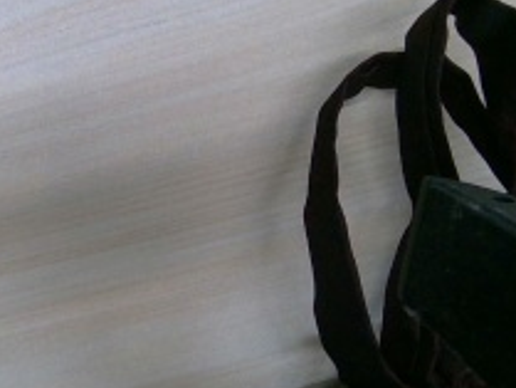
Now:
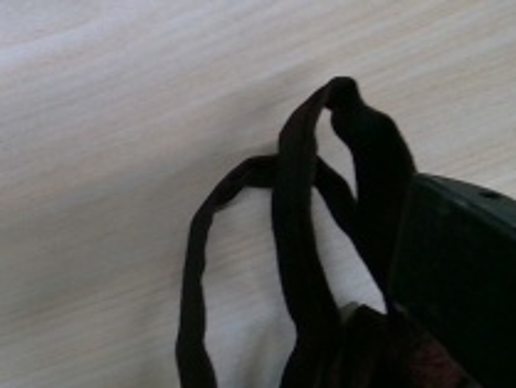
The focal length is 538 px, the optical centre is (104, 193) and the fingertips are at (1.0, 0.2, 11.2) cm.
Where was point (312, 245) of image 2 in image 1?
[442, 138]
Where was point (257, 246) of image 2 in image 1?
[377, 140]
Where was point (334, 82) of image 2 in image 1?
out of view
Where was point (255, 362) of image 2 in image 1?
[370, 240]
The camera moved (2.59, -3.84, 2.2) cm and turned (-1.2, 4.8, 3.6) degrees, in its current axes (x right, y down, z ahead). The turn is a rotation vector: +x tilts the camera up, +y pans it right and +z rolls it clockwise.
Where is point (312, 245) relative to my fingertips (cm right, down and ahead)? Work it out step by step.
Same point in image 1: (442, 138)
Lens distortion: small
Without the rotation = (442, 138) rotated by (1.2, -4.8, -3.6) degrees = (379, 111)
Disparity in y = 111 − 245 = -134 px
Pixels from centre = 111 − 193 = -82 px
Depth = (focal length × move down − pixels from centre × move ahead) / disparity = (538 × (-3.84) − (-82) × 2.2) / (-134) = (-2065.92 − (-180.4)) / (-134) = -1885.52 / (-134) = 14.1 cm
Right of the camera = (x − centre x) × depth / focal length = (312 − 104) × 14.1 / 538 = 5.5 cm
Down from the camera = (y − centre y) × depth / focal length = (245 − 193) × 14.1 / 538 = 1.4 cm
From the fingertips = (right, down, depth) − fingertips = (5.5, 1.4, 14.1) − (1.0, 0.2, 11.2) = (4.5, 1.2, 2.9) cm
Is that point where the fingertips would close? no
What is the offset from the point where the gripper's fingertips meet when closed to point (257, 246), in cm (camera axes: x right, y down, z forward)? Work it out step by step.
Same point in image 1: (377, 140)
Lens distortion: small
Without the rotation = (377, 140) rotated by (1.2, -4.8, -3.6) degrees = (319, 116)
Disparity in y = 116 − 246 = -130 px
Pixels from centre = 116 − 193 = -77 px
Depth = (focal length × move down − pixels from centre × move ahead) / disparity = (538 × (-3.84) − (-77) × 2.2) / (-130) = (-2065.92 − (-169.4)) / (-130) = -1896.52 / (-130) = 14.6 cm
Right of the camera = (x − centre x) × depth / focal length = (257 − 104) × 14.6 / 538 = 4.2 cm
Down from the camera = (y − centre y) × depth / focal length = (246 − 193) × 14.6 / 538 = 1.4 cm
From the fingertips = (right, down, depth) − fingertips = (4.2, 1.4, 14.6) − (1.0, 0.2, 11.2) = (3.2, 1.2, 3.4) cm
Is that point where the fingertips would close? no
